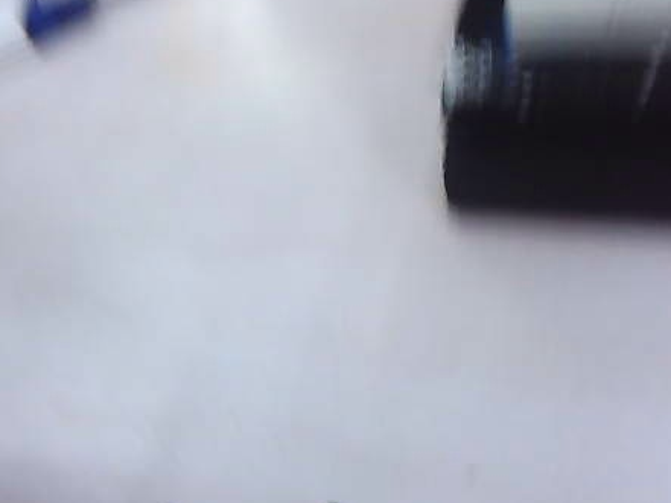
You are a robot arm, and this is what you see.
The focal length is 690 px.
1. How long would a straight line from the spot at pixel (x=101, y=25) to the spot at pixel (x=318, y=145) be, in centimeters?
approx. 17.3 centimeters
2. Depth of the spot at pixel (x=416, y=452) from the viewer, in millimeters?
approx. 192 millimeters
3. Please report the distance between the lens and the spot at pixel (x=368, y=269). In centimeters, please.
approx. 23.2 centimeters
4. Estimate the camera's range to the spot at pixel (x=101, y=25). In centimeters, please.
approx. 37.0 centimeters
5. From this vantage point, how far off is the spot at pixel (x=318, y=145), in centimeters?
approx. 27.2 centimeters
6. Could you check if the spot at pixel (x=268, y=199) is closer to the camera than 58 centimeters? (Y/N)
Y
